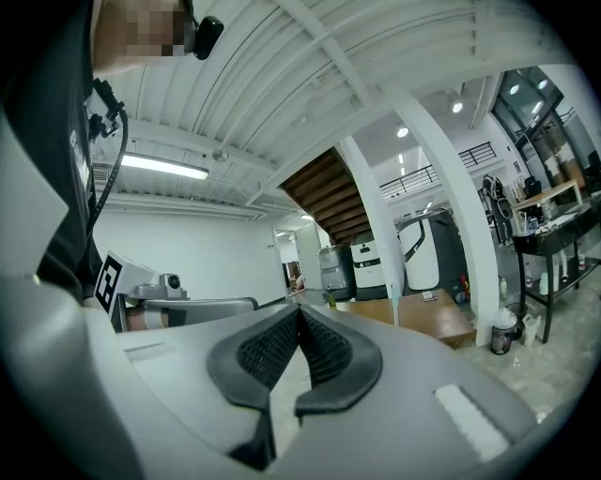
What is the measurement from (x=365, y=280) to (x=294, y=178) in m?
2.18

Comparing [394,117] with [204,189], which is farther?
[394,117]

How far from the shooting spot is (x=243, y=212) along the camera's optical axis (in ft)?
9.68

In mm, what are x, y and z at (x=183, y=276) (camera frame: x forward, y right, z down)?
(2144, -2195, 784)

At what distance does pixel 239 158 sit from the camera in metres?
1.73

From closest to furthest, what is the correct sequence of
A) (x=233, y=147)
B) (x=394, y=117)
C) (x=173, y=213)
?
(x=233, y=147) → (x=173, y=213) → (x=394, y=117)

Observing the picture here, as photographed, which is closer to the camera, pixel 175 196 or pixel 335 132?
pixel 335 132

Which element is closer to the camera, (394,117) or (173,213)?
(173,213)

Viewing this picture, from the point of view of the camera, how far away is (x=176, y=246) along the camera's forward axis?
2181 millimetres

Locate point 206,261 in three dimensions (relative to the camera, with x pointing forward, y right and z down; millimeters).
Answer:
(2528, -1922, 546)

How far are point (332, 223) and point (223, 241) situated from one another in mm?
2527

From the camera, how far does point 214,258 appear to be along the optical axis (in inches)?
104.88

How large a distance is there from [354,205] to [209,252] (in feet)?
10.28

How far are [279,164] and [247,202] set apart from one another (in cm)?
101.7

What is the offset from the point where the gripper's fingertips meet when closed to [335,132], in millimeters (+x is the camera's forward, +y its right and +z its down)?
(1434, 439, -1335)

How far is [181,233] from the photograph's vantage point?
7.554 ft

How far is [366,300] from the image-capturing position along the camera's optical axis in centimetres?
202.9

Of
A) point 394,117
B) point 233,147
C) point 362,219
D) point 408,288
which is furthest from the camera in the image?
point 394,117

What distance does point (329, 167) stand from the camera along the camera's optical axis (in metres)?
2.30

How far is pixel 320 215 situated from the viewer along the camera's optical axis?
3.18 meters

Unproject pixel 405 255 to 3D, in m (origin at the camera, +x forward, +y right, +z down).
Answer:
(1.454, 1.228, 0.253)

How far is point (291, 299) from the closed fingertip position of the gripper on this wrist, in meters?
3.84

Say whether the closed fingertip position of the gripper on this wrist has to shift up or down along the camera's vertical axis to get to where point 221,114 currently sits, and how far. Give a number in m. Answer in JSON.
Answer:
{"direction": "up", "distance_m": 1.386}

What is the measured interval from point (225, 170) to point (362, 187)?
210.8 cm

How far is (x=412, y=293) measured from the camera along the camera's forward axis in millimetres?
1334

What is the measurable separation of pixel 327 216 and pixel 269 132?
2.01 meters

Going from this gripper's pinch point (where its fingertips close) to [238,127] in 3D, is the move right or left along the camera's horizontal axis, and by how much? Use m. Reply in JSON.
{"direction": "left", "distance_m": 0.762}
